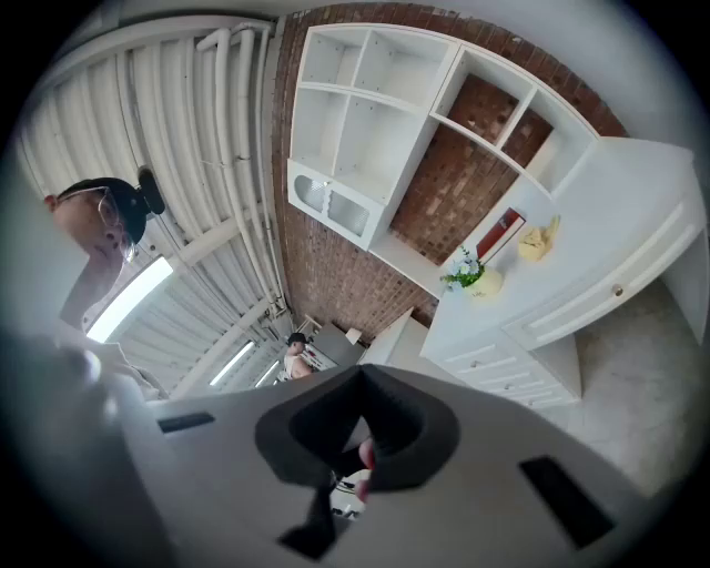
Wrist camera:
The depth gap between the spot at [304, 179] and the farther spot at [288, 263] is 5.1 ft.
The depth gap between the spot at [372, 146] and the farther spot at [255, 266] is 3.9 ft.
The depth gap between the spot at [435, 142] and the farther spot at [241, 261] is 4.8 ft.
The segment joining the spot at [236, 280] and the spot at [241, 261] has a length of 1.2 ft.
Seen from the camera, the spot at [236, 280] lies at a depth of 7.4 ft.
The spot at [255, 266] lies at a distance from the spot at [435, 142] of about 7.3 ft.
